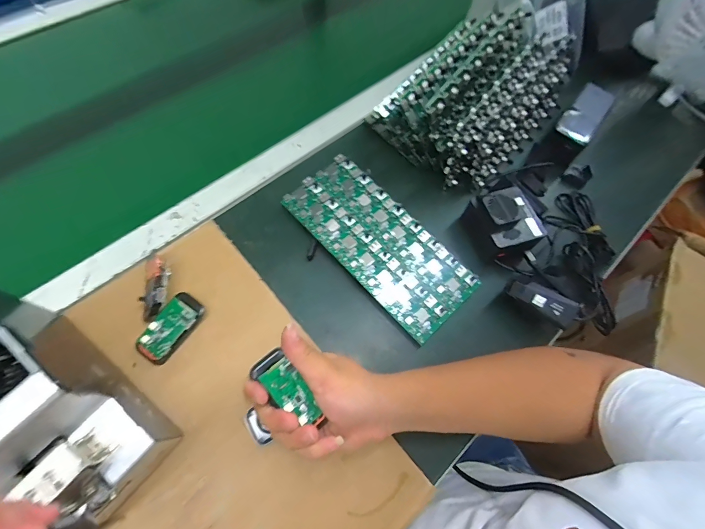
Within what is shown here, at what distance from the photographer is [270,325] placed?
0.417m

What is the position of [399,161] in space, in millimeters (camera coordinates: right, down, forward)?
(70, -152, 537)

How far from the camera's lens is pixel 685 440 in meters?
0.252

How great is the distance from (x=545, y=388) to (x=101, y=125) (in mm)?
765

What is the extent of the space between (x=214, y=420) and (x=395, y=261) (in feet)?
0.866

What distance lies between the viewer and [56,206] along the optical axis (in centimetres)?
59.8

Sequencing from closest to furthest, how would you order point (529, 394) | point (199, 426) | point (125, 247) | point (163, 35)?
point (529, 394) < point (199, 426) < point (125, 247) < point (163, 35)

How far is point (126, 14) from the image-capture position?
2.076ft

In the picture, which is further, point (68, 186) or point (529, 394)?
point (68, 186)

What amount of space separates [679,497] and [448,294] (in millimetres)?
254

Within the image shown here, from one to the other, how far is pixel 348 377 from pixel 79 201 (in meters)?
0.594

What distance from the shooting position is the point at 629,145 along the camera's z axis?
0.691 meters

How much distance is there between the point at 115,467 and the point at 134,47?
26.89 inches

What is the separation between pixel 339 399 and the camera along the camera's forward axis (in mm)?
288

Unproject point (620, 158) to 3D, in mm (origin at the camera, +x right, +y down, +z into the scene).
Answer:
(545, -215, 736)

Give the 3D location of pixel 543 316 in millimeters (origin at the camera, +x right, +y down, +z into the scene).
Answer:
(217, 59, 412)

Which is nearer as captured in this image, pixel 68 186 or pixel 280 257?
pixel 280 257

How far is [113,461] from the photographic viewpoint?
0.284m

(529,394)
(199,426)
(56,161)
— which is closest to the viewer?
(529,394)

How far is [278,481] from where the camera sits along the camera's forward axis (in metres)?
0.356

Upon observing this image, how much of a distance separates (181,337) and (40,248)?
1.328ft

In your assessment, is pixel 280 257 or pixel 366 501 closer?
pixel 366 501

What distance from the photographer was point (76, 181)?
0.612 metres
